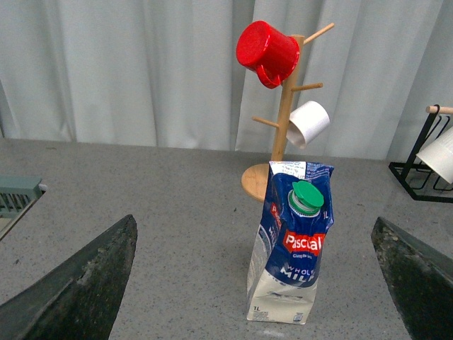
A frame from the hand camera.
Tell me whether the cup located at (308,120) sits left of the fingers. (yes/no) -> no
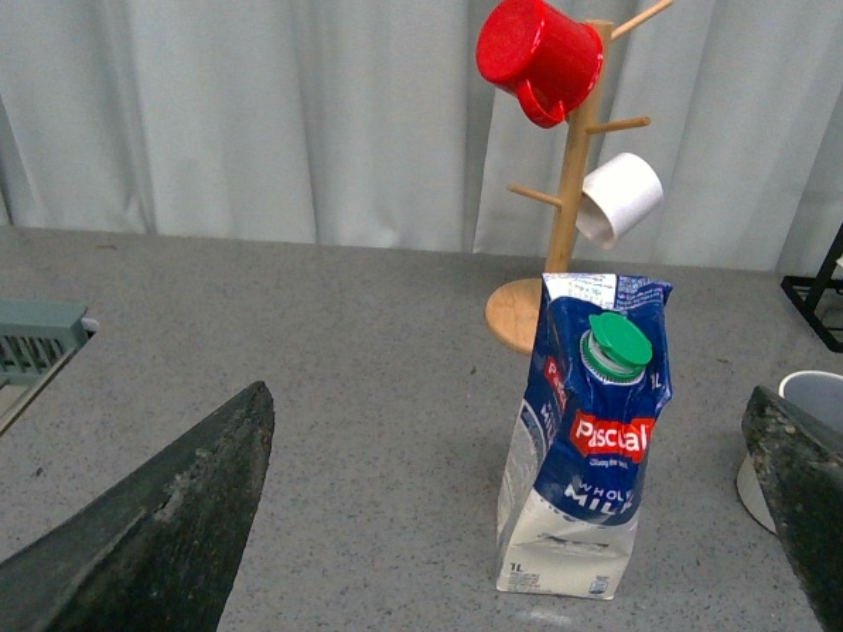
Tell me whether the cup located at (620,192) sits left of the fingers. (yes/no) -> no
